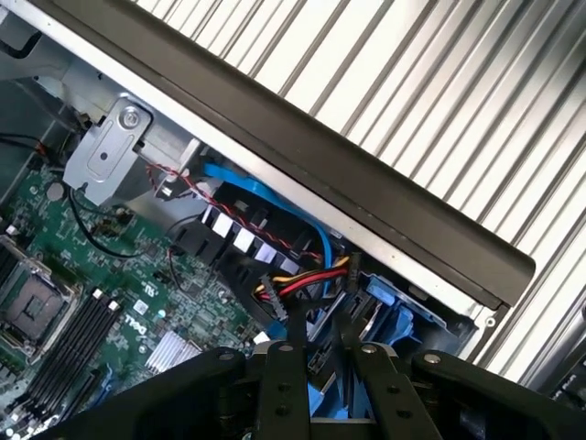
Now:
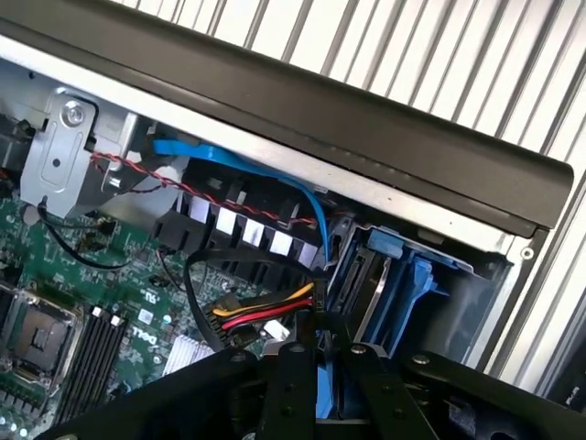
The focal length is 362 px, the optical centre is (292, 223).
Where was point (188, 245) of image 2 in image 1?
[205, 252]
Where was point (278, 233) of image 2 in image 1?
[288, 260]
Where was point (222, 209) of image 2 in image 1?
[243, 229]
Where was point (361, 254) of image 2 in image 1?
[359, 295]
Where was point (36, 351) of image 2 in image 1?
[26, 319]
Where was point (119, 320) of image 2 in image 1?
[116, 305]
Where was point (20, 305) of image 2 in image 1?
[22, 272]
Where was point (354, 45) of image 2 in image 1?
[379, 109]
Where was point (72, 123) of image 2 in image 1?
[127, 125]
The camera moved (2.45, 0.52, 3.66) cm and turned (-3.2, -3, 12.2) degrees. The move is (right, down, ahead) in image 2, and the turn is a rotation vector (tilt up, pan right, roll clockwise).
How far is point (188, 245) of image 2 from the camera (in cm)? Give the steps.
In image 1: (205, 252)
Lens distortion: small
With the camera's turn undone = (205, 252) rotated by (3.2, 3, -12.2) degrees = (231, 247)
Parallax in x = 231 - 188 = 43 px
Pixels from centre = 231 - 292 = -61 px
Depth = (focal length · move right - pixels from centre · move ahead) / parallax = (362 · 2.45 - (-61) · 3.66) / 43 = (886.9 - (-223.26)) / 43 = 1110.16 / 43 = 25.8 cm
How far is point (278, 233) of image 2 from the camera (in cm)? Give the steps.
In image 1: (288, 260)
Lens distortion: small
With the camera's turn undone = (288, 260) rotated by (3.2, 3, -12.2) degrees = (313, 238)
Parallax in x = 313 - 278 = 35 px
Pixels from centre = 313 - 292 = 21 px
Depth = (focal length · move right - pixels from centre · move ahead) / parallax = (362 · 2.45 - 21 · 3.66) / 35 = (886.9 - 76.86) / 35 = 810.04 / 35 = 23.1 cm
